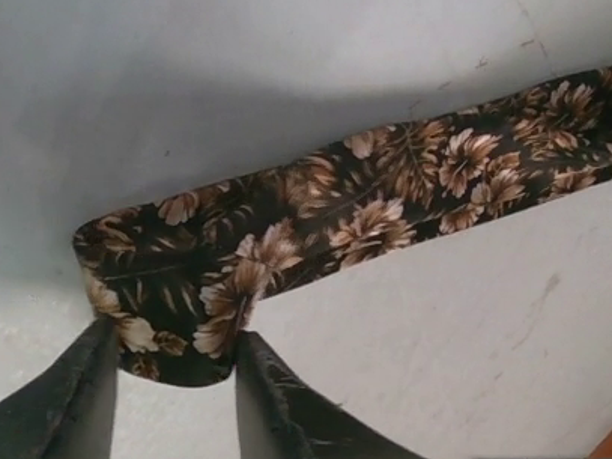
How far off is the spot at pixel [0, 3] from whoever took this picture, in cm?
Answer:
roughly 11 cm
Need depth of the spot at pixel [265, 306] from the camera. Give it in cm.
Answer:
roughly 20 cm
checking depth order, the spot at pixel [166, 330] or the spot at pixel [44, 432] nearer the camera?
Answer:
the spot at pixel [44, 432]
